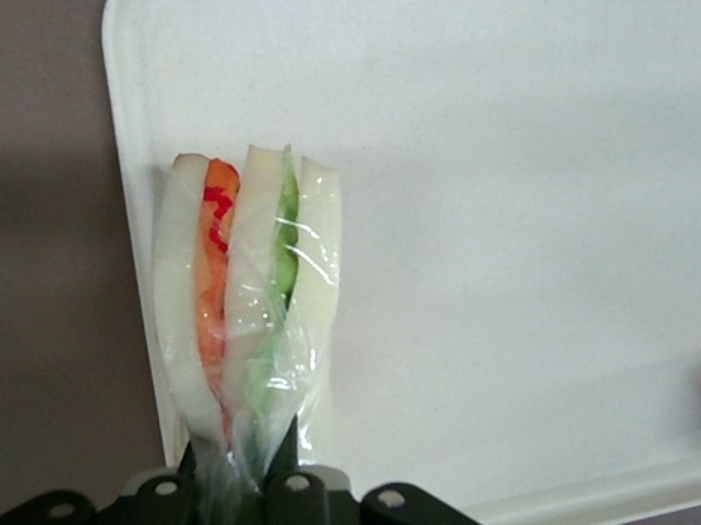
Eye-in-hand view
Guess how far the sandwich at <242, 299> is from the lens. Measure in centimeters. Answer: 13.7 centimeters
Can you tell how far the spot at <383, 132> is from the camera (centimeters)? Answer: 22.7 centimeters
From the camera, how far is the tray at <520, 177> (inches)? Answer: 9.7 inches
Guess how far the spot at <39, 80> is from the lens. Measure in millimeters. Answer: 194 millimeters
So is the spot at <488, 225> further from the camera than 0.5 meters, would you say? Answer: nope
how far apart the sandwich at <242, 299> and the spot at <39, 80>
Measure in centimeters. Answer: 12.3 centimeters
